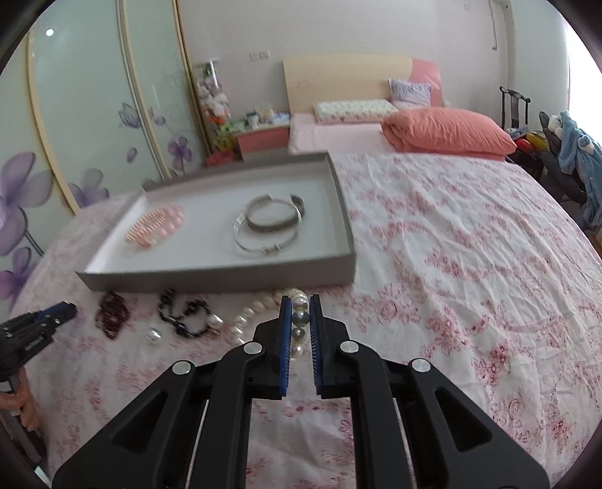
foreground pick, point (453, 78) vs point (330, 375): Point (330, 375).
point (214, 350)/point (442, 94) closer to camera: Point (214, 350).
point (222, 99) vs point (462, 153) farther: Point (222, 99).
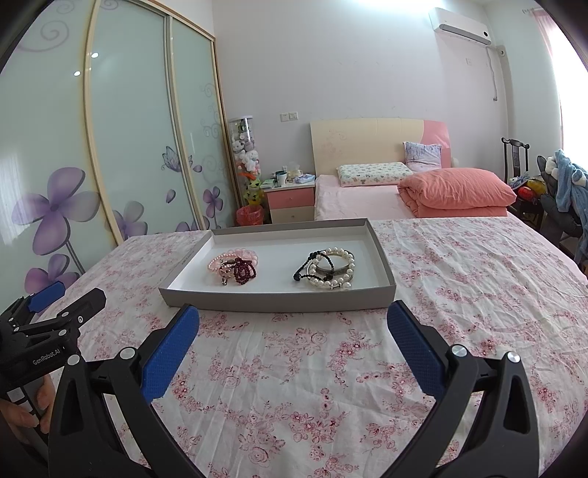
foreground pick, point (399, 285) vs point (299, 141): Point (399, 285).
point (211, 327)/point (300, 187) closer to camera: Point (211, 327).
